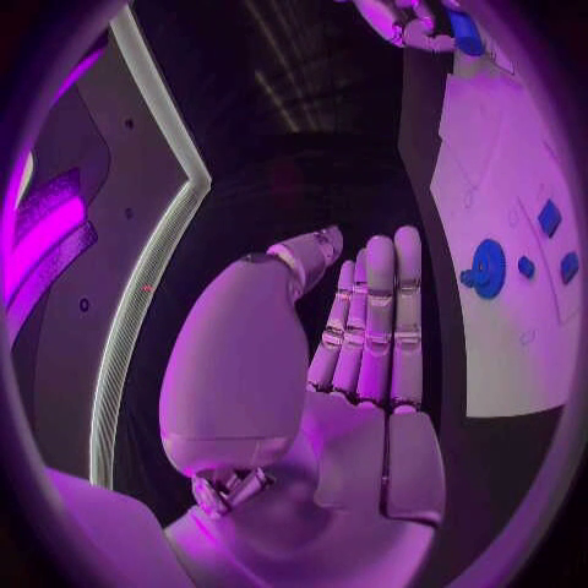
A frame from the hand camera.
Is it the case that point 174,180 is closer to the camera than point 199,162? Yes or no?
Yes.
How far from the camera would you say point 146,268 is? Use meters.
0.97 meters.
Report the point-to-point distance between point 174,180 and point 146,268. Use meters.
0.78 meters.
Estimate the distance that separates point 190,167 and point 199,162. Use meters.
0.12 meters.
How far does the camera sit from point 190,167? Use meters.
1.35 meters.
